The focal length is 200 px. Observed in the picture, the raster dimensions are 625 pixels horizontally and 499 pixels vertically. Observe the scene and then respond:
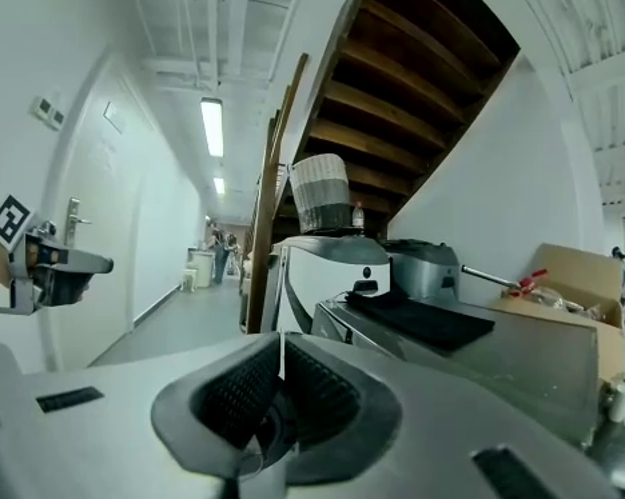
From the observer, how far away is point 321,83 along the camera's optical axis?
37.21 inches

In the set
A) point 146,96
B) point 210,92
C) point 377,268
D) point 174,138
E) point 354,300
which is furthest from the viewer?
point 174,138

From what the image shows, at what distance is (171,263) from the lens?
2662mm

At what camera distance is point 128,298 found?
1.436m

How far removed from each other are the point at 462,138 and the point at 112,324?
3.314 metres

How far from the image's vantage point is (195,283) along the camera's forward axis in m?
3.479

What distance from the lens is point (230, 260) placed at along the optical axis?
373.0 centimetres

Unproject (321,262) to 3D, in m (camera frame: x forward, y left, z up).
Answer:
(0.893, -0.039, -0.057)

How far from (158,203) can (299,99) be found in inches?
76.69

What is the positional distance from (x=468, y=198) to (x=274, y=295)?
164.5cm

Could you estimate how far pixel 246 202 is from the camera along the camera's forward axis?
378.1cm

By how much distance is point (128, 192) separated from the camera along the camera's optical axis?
1.268 meters

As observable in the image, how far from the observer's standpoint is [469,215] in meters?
1.427

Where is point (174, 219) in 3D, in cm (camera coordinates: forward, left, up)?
(257.5, 206.1, 42.8)

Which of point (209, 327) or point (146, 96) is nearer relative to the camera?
point (146, 96)

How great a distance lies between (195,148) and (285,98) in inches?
79.02

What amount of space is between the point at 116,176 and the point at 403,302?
1946mm

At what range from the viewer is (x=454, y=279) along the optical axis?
128.7cm

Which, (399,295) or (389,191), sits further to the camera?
(389,191)

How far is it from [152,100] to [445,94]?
254.3 centimetres

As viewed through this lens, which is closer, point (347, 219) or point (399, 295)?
point (399, 295)

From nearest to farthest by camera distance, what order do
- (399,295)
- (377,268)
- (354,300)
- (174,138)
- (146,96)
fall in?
(354,300) → (399,295) → (377,268) → (146,96) → (174,138)

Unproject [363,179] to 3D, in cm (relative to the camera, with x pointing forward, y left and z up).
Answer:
(165.3, -44.8, 59.0)
